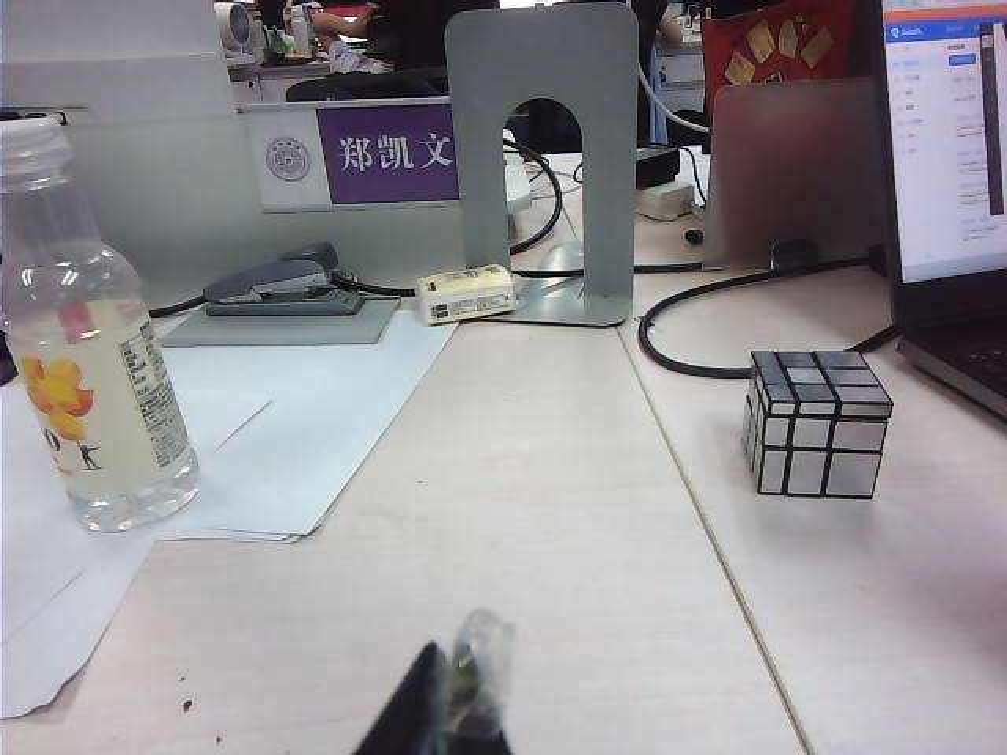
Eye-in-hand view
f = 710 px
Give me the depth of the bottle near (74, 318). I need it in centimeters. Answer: about 33.1 cm
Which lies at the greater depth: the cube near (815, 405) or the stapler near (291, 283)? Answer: the stapler
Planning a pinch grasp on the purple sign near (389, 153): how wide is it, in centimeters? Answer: about 11.0 cm
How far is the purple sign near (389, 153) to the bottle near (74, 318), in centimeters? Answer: about 33.7 cm
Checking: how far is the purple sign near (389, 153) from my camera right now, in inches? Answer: about 24.0 in
